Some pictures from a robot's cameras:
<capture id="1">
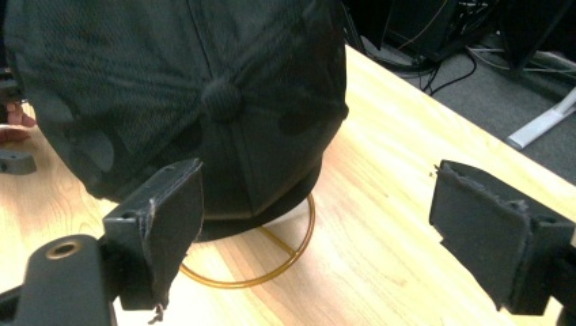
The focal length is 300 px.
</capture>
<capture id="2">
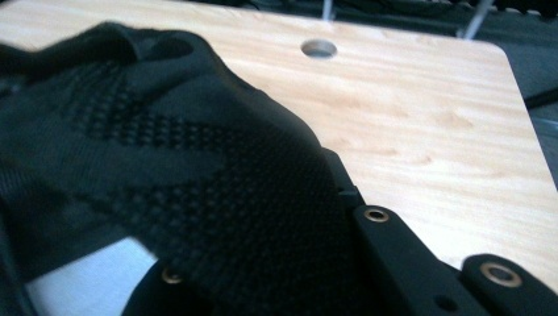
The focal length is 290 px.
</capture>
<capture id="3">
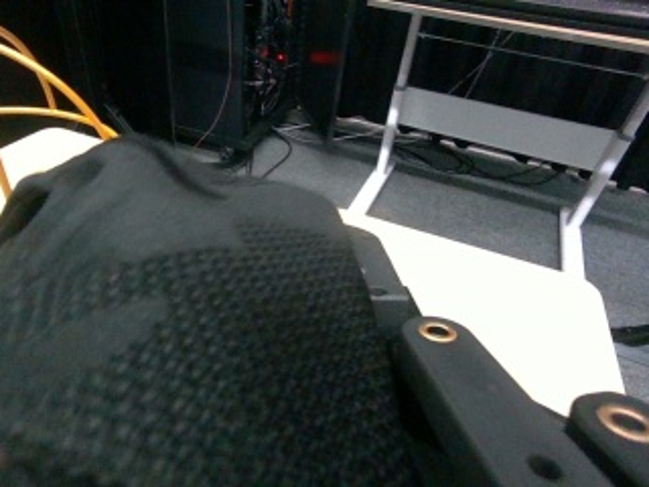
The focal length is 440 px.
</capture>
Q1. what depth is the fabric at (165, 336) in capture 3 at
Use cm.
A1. The distance between the lens and the fabric at (165, 336) in capture 3 is 5.3 centimetres.

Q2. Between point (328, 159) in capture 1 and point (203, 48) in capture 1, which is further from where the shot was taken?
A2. Between point (203, 48) in capture 1 and point (328, 159) in capture 1, the more distant from the lens is point (328, 159) in capture 1.

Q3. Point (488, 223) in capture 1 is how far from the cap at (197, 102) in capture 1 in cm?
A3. The segment joining the cap at (197, 102) in capture 1 and point (488, 223) in capture 1 has a length of 10.9 centimetres.

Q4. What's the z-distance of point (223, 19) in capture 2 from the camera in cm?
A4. The z-distance from the camera to point (223, 19) in capture 2 is 46.2 centimetres.

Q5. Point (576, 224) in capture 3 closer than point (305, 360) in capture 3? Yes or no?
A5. No.

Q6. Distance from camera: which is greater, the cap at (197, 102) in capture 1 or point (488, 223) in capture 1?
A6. Comparing how far the cap at (197, 102) in capture 1 and point (488, 223) in capture 1 are from the camera, the farther is the cap at (197, 102) in capture 1.

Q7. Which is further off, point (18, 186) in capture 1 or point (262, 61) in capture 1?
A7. In terms of distance to the camera, between point (18, 186) in capture 1 and point (262, 61) in capture 1 the larger belongs to point (18, 186) in capture 1.

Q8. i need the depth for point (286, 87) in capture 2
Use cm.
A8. From where the picture was taken, point (286, 87) in capture 2 is about 34.8 centimetres away.

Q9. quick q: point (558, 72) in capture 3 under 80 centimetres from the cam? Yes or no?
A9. No.

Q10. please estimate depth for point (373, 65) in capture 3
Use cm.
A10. Seen from the camera, point (373, 65) in capture 3 lies at a depth of 209.6 centimetres.

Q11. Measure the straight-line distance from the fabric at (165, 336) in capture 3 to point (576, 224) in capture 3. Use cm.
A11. Taking depth into account, the fabric at (165, 336) in capture 3 and point (576, 224) in capture 3 are 188.1 centimetres apart.

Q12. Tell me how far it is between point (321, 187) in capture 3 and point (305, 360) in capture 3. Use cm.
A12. The actual distance between point (321, 187) in capture 3 and point (305, 360) in capture 3 is close to 173.5 centimetres.

